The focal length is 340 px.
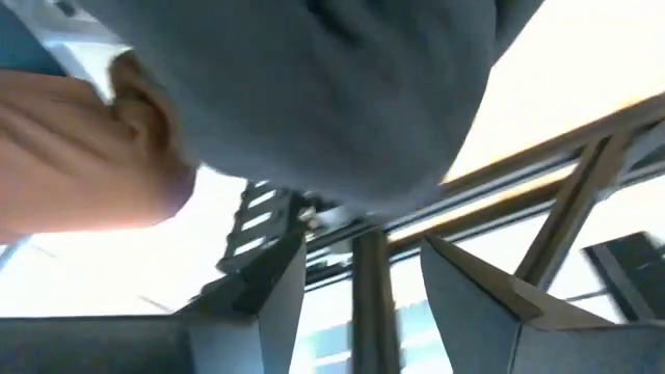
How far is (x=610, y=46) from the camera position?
0.218 meters

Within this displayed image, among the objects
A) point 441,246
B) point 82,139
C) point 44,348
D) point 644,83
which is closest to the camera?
point 44,348

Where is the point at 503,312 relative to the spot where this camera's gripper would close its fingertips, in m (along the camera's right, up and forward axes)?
(0.022, -0.005, -0.045)

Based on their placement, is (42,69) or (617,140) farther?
(42,69)

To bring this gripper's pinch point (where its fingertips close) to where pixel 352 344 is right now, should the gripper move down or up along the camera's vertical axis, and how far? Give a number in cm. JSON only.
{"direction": "down", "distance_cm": 10.8}

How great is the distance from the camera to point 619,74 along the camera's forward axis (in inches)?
9.06

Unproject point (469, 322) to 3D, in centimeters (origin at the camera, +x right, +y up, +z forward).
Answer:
(3.1, -3.0, 7.6)

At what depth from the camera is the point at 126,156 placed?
0.460 m

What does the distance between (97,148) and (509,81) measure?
484 mm

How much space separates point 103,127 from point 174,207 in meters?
0.147

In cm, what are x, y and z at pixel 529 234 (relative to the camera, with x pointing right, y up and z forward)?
(18.5, -4.3, 31.8)

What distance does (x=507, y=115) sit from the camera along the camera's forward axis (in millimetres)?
257

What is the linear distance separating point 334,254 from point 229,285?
29.6 centimetres

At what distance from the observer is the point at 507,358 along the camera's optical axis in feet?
0.207

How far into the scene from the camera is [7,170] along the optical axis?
1.390 ft

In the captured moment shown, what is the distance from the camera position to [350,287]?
315mm

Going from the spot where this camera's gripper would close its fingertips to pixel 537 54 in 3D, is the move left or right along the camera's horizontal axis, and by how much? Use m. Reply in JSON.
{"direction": "right", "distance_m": 0.126}

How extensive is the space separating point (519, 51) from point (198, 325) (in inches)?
10.10

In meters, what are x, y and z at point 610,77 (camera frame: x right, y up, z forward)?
(0.192, 0.078, 0.232)

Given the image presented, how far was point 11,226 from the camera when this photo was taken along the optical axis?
466 millimetres

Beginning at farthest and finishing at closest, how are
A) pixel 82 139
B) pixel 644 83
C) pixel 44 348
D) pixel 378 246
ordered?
pixel 82 139, pixel 378 246, pixel 644 83, pixel 44 348

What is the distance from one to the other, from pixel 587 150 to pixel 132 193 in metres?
0.525

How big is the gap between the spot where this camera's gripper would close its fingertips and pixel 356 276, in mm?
217

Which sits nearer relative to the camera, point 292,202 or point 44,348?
point 44,348

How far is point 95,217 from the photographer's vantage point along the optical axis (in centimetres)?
47.2

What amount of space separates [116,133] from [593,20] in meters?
0.530
